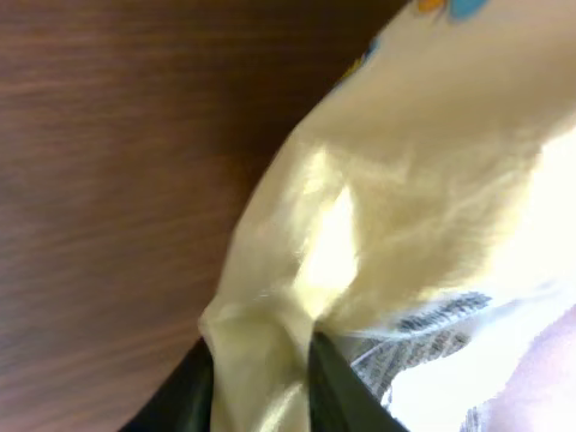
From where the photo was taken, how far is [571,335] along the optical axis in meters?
0.253

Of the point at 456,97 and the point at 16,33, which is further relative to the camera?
the point at 456,97

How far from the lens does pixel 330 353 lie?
8.0 cm

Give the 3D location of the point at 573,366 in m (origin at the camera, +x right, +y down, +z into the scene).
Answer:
(0.199, 0.106, 0.281)

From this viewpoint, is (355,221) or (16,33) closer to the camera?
(16,33)

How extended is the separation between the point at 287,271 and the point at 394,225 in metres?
0.025

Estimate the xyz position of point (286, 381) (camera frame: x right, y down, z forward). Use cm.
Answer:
(0.0, 3.5, 8.2)

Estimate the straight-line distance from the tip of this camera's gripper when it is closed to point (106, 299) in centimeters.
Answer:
4.2

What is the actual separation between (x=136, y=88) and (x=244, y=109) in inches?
0.99

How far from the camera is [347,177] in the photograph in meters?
0.085

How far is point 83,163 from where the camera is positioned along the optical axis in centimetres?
7.9

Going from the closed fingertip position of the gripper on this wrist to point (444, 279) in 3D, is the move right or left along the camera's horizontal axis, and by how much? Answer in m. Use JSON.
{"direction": "right", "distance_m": 0.039}

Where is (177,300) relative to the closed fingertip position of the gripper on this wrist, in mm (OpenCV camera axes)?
(-24, -11, 10)

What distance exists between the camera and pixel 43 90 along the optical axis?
2.78 inches

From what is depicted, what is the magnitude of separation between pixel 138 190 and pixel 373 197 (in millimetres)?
53

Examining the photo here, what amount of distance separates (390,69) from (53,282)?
9.3 cm

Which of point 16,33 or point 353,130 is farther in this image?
point 353,130

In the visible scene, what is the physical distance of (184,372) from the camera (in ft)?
0.233

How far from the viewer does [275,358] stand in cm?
8.3

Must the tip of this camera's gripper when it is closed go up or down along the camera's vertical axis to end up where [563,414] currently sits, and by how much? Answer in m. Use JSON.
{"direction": "down", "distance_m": 0.127}

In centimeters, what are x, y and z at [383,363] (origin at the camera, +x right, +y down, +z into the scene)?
(2.3, 3.5, 9.4)

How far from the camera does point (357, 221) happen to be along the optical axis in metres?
0.087

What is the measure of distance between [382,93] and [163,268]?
0.068 meters

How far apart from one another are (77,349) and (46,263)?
2.7cm

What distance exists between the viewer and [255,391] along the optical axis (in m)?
0.078
